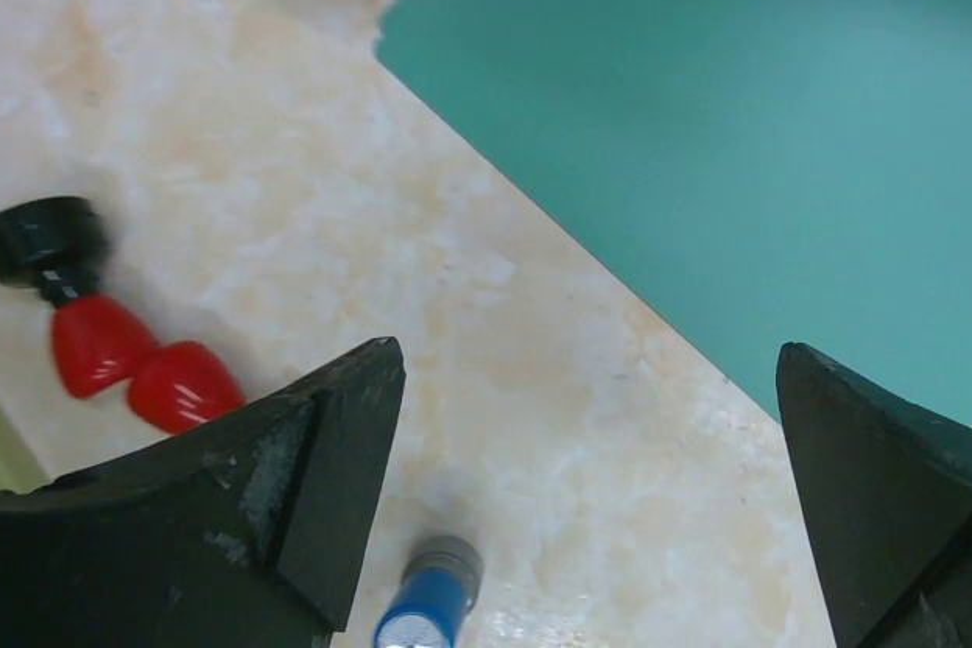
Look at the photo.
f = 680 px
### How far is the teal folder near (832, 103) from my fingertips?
0.209 m.

